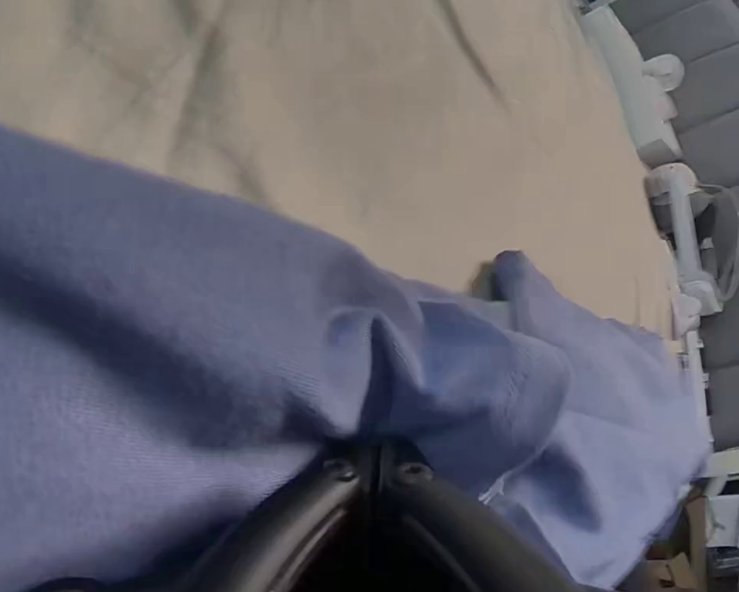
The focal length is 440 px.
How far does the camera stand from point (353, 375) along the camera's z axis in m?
0.102

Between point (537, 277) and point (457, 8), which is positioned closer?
point (537, 277)

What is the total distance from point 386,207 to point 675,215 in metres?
0.623

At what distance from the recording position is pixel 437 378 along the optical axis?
109 mm

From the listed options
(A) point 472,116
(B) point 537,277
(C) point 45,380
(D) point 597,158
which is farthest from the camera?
(D) point 597,158

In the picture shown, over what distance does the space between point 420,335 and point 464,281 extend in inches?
2.14

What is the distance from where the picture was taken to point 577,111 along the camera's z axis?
0.379 m

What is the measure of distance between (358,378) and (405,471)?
24 mm

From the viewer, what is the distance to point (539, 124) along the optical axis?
10.77 inches

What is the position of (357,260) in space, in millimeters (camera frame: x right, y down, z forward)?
(-3, -9, 112)

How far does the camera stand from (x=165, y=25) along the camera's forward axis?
0.094 m

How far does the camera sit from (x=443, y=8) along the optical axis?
216 mm

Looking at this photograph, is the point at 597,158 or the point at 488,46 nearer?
the point at 488,46

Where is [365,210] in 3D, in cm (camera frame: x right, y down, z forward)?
(-0.1, -2.6, 13.4)

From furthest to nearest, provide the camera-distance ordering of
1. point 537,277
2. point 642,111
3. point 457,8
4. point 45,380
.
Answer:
point 642,111, point 457,8, point 537,277, point 45,380

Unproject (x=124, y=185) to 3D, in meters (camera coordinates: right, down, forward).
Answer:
(-0.052, -0.022, 0.082)

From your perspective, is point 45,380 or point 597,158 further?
point 597,158

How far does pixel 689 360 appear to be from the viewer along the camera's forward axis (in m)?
0.546

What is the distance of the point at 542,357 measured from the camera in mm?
120

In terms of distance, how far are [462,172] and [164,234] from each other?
13.4cm

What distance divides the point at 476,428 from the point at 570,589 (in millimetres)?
55

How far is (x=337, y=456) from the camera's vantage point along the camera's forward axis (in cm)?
10.1

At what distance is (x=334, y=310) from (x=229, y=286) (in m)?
0.026
